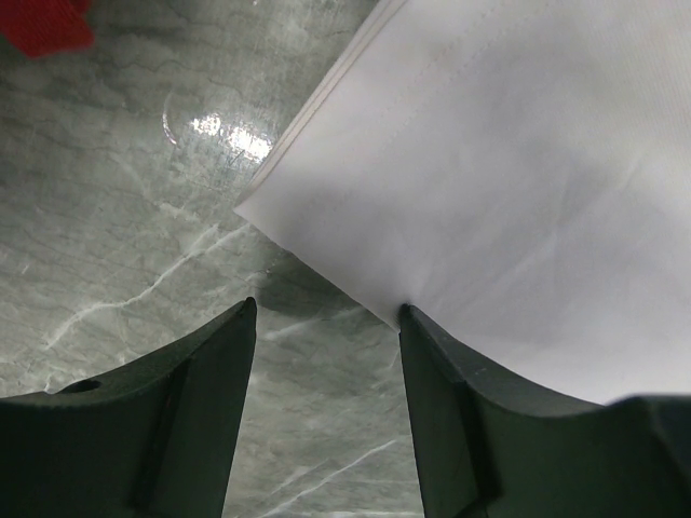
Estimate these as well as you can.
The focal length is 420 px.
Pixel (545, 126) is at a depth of 11.5 centimetres.
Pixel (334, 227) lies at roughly 13.8 centimetres from the camera.
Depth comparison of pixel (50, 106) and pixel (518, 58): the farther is pixel (50, 106).
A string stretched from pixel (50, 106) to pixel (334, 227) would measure 9.5 centimetres.
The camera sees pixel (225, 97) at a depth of 12.1 centimetres.
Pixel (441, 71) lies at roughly 11.2 centimetres from the camera.
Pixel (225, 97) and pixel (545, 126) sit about 9.0 centimetres from each other.
